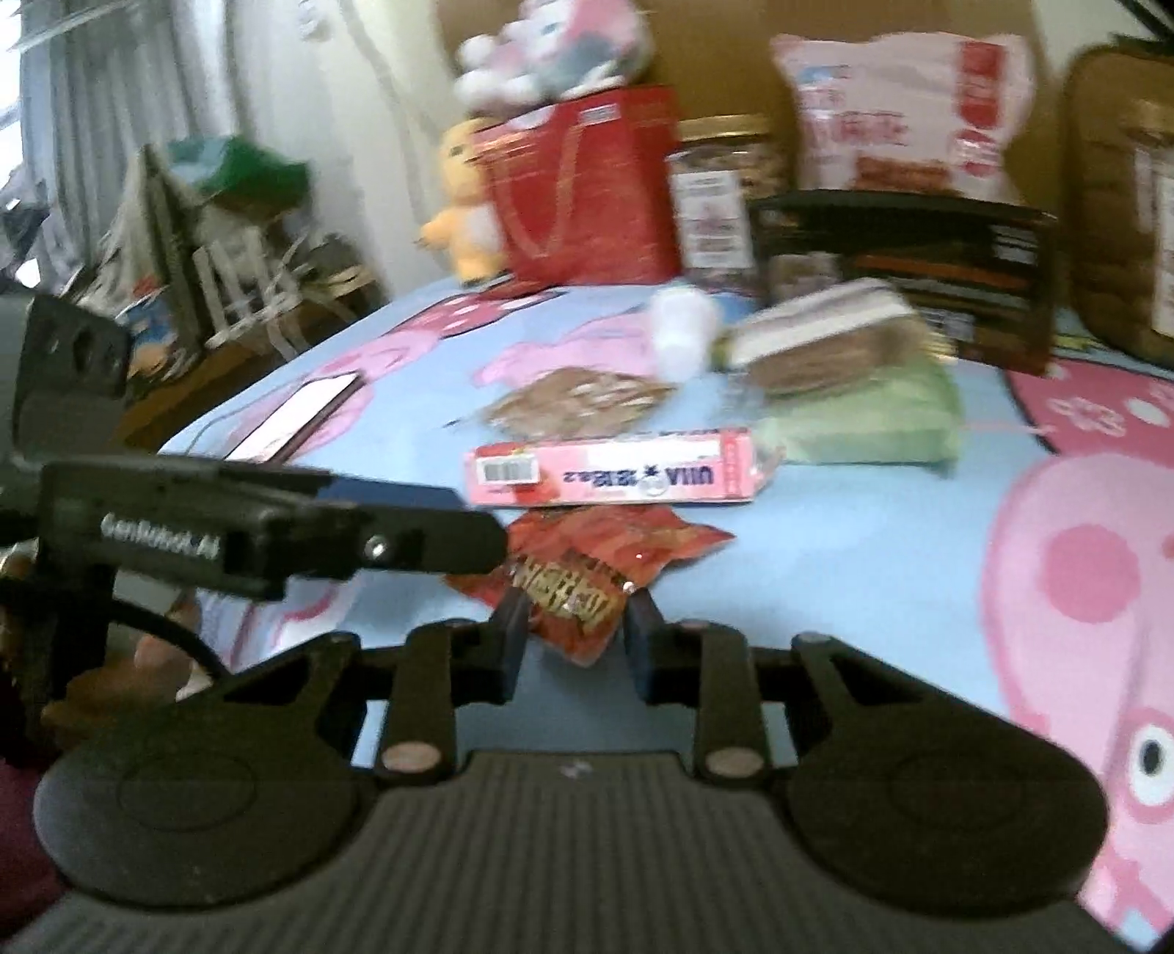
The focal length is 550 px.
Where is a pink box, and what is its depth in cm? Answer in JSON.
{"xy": [690, 465], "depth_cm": 19.1}
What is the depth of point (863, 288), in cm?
21.1
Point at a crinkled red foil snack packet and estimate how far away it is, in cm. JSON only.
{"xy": [577, 561], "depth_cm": 16.9}
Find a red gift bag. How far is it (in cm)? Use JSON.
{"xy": [577, 177], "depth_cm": 48.0}
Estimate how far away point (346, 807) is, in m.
0.045
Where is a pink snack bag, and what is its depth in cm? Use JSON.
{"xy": [902, 111], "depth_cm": 30.4}
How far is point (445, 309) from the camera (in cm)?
61.2
